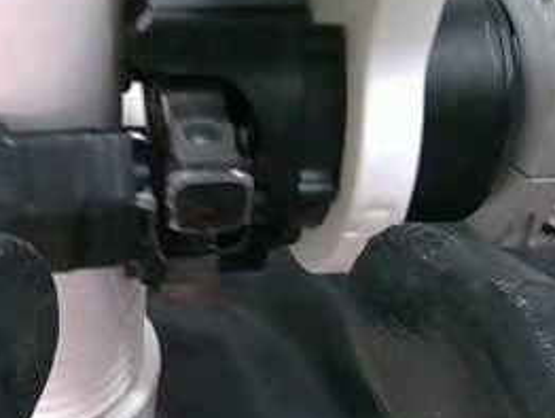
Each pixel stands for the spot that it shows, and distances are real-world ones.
Pixel (13,64) and pixel (204,247) sit about 44 mm from each other.
From pixel (416,15) to pixel (34,270) it is 75 mm.
Between pixel (204,247) and pixel (34,270), the one lying at greater depth is pixel (204,247).
Measured point to point, pixel (236,221) and pixel (348,62) are 32 mm apart.
The camera is separated from pixel (416,15) by 138 mm.
In camera coordinates, pixel (119,41) has a depth of 150 mm.
In camera coordinates, pixel (13,64) has a depth of 138 mm.
